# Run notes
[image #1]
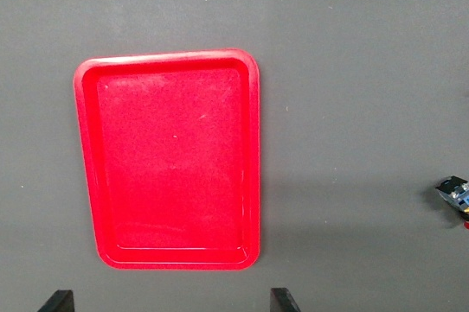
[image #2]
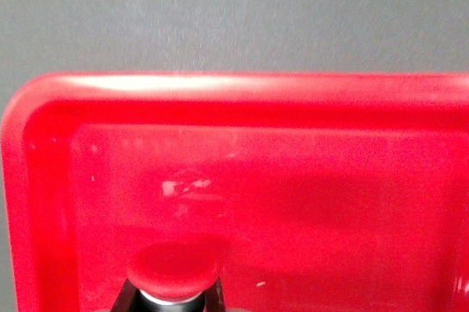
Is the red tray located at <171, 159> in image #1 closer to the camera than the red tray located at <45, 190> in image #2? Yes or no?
No.
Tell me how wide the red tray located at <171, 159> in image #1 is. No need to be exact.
11 inches.
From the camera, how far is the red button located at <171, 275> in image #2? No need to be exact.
5 inches.
